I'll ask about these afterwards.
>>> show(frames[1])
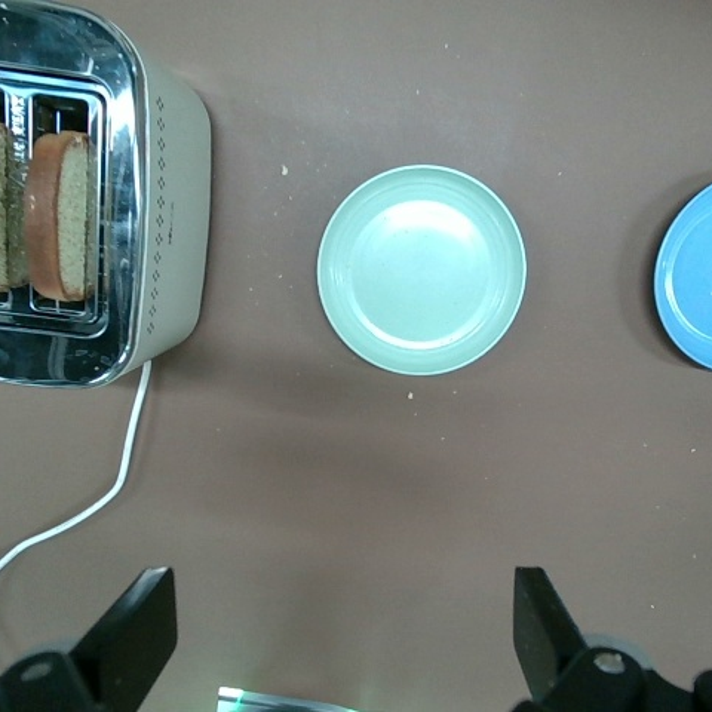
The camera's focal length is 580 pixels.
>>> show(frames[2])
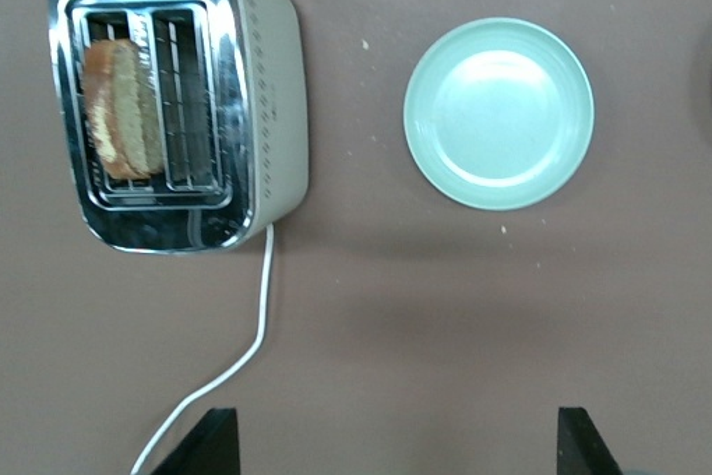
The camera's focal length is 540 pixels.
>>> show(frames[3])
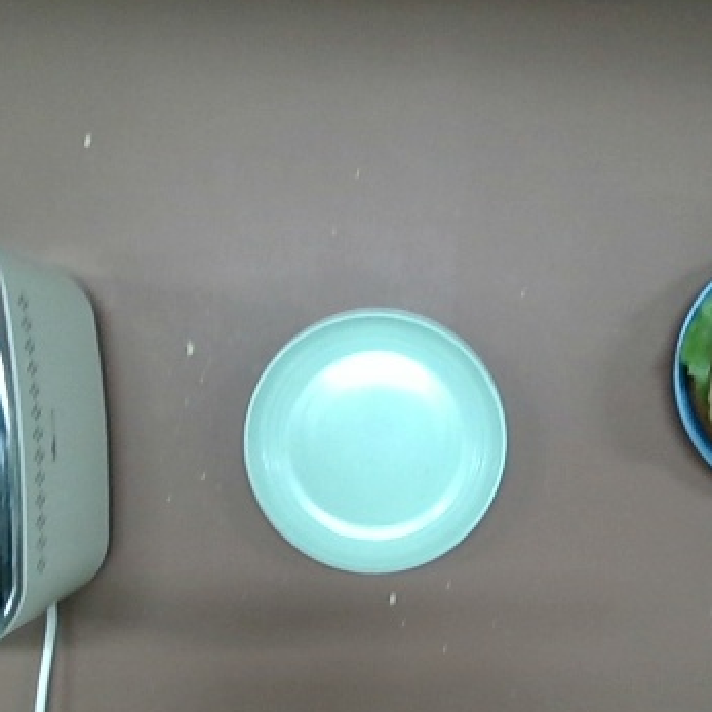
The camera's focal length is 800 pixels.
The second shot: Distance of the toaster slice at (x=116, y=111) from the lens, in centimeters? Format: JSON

{"estimate_cm": 38.7}

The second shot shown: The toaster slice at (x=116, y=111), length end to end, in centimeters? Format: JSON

{"estimate_cm": 10.1}

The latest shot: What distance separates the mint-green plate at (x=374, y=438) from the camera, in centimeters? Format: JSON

{"estimate_cm": 62.0}

